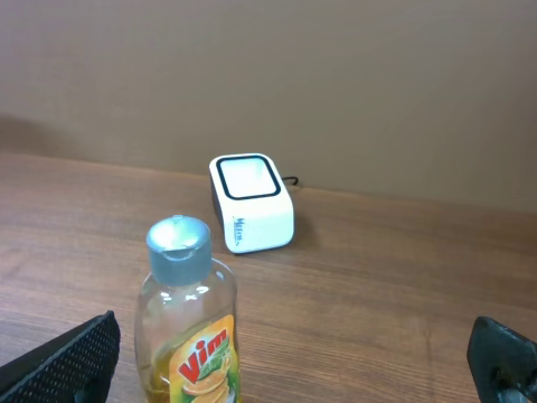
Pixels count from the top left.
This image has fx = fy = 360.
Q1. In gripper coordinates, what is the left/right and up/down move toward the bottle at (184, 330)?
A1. 5.7 cm left, then 6.8 cm down.

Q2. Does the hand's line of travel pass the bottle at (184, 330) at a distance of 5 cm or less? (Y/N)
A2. N.

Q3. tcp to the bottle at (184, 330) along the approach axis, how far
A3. 7.1 cm.

